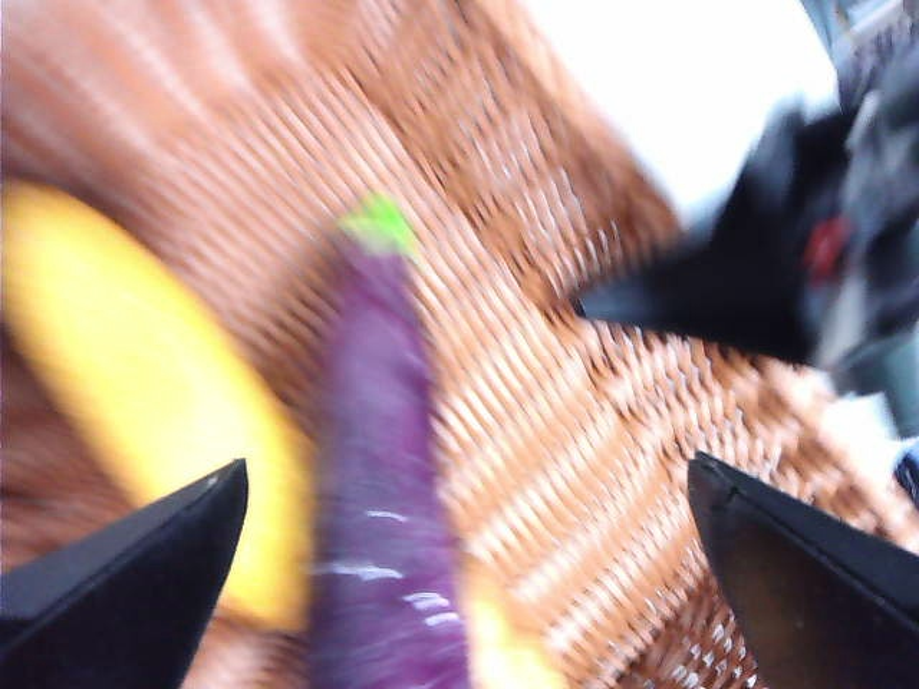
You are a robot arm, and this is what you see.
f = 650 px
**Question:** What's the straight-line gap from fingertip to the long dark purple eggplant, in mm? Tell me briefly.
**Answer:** roughly 62 millimeters

